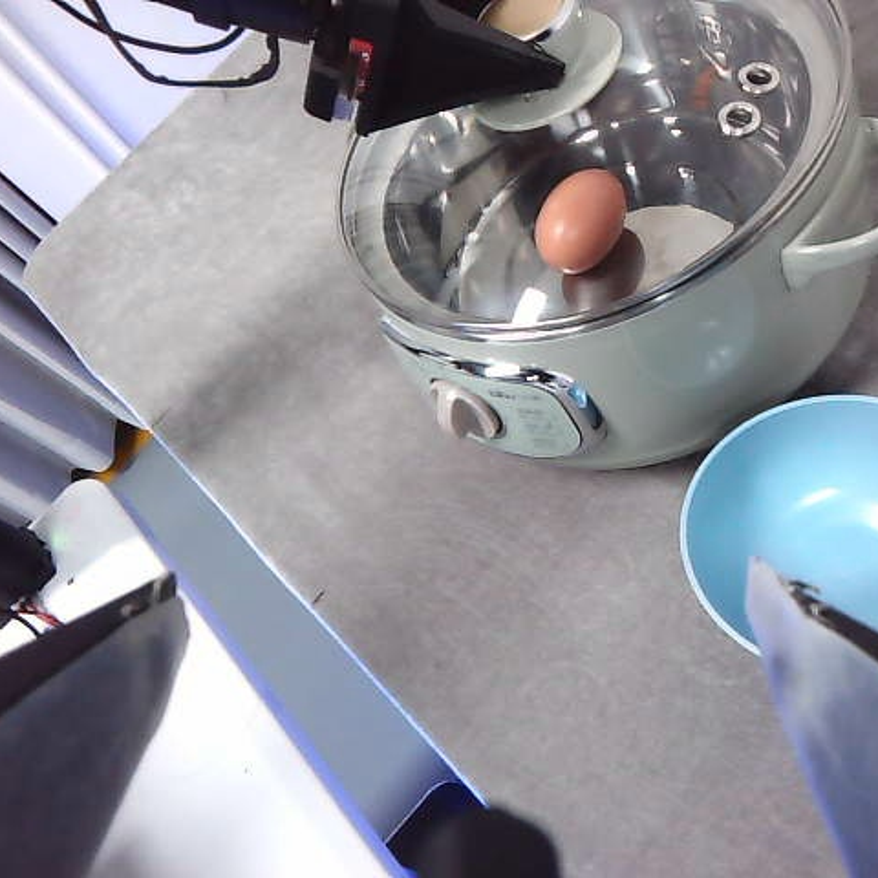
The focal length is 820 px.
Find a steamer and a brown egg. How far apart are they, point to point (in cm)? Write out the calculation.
Steamer: pixel (642, 359), depth ≈ 33.5 cm
Brown egg: pixel (580, 222), depth ≈ 41.9 cm
Difference across the image ≈ 7.9 cm
Depth difference = 41.9 - 33.5 = 8.4 cm
Straight-line distance = √(difference across the image² + depth difference²) = √(7.9² + 8.4²) = 11.5 cm
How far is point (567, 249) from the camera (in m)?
0.42
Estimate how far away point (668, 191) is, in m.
0.46
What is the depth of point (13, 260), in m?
1.40
